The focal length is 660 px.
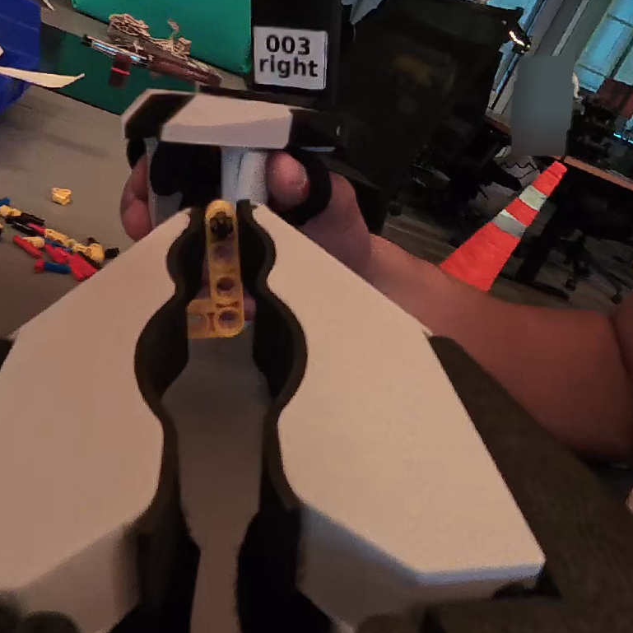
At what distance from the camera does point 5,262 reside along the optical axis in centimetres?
37.1

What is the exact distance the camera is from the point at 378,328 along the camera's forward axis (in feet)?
0.328

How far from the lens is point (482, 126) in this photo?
384.2 centimetres

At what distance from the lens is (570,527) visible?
0.248 ft

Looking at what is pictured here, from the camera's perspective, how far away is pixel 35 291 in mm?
360
